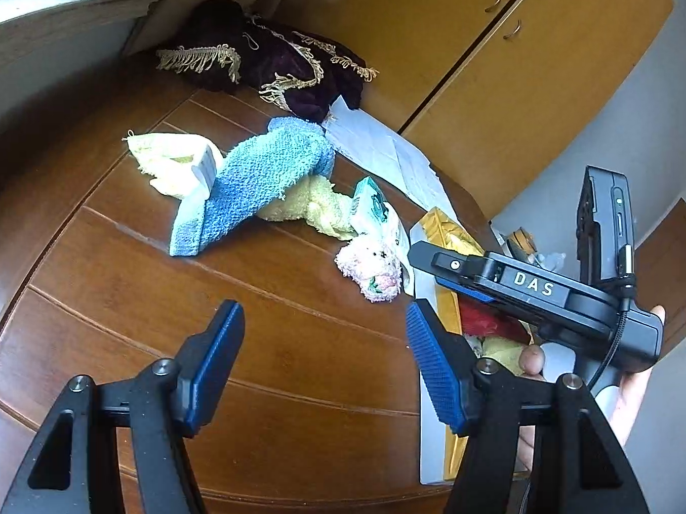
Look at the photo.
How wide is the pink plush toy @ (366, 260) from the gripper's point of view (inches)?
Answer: That'd be about 1.5 in.
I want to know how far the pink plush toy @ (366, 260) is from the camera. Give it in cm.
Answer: Looks like 24.3 cm.
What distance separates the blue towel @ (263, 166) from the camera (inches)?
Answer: Depth: 7.7 in.
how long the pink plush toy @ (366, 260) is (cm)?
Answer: It measures roughly 5.8 cm.
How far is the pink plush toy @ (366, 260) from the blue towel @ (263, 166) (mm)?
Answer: Just about 109 mm.
